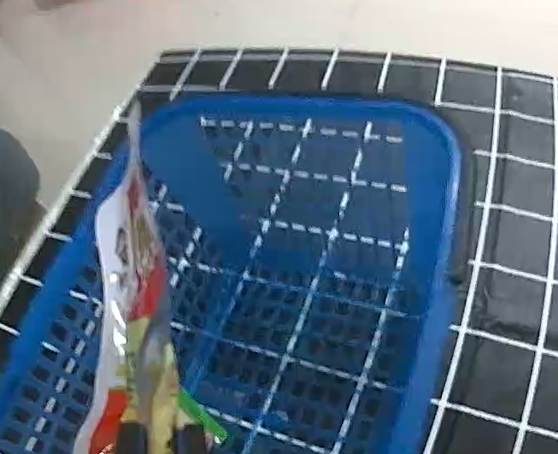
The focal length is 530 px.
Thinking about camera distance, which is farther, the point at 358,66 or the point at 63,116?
the point at 63,116

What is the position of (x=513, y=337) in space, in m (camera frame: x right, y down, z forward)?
(0.141, 0.058, 0.284)

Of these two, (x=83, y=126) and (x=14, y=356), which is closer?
(x=14, y=356)

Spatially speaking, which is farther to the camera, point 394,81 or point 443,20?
point 443,20

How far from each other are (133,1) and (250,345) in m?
1.631

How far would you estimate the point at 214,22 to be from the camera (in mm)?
1392

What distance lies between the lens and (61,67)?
4.981 feet

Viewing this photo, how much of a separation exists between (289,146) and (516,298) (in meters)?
0.167

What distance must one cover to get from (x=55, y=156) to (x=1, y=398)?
1.179 m

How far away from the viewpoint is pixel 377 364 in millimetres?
297

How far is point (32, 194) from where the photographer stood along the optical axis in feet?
2.332

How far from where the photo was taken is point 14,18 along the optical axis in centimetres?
194.3

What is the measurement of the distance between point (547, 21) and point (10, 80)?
5.400ft

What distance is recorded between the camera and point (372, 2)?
1.255 m

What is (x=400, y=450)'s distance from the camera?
0.149m

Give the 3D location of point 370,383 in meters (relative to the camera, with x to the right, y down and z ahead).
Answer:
(0.055, 0.088, 0.291)

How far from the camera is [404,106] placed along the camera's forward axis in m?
0.230

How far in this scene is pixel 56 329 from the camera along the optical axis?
29.1cm

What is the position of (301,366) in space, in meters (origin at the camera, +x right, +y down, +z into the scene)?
(0.015, 0.083, 0.310)

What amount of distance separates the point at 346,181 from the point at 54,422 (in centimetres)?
22.1

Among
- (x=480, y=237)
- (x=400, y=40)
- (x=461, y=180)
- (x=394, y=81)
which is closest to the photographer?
(x=461, y=180)

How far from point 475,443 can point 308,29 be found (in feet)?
3.834

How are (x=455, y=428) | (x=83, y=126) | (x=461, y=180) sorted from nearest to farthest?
(x=461, y=180) → (x=455, y=428) → (x=83, y=126)
